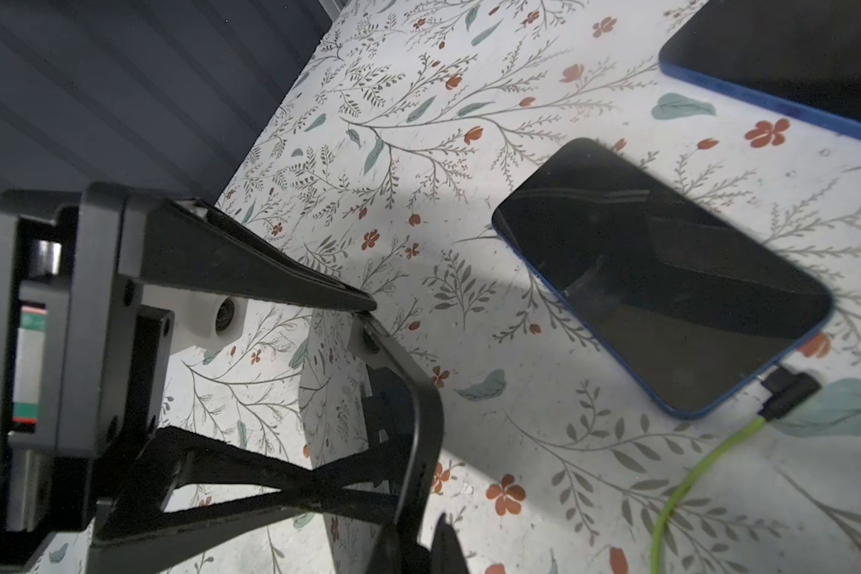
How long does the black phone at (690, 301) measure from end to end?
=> Best guess, 5.9 inches.
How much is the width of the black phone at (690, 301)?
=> I'd say 2.9 inches.
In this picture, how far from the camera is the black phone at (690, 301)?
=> 6.9 inches.
